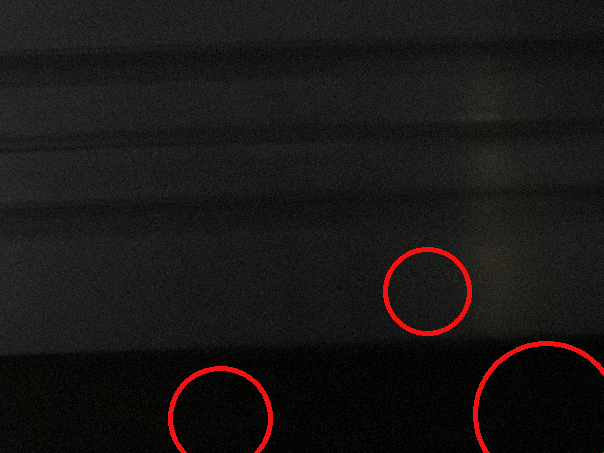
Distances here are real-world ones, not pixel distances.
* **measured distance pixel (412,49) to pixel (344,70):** 19 mm.
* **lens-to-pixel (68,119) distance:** 246 mm.
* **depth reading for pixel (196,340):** 248 mm.
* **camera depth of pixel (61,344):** 242 mm.
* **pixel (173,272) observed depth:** 250 mm.
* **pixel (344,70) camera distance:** 259 mm.
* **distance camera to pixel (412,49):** 263 mm.
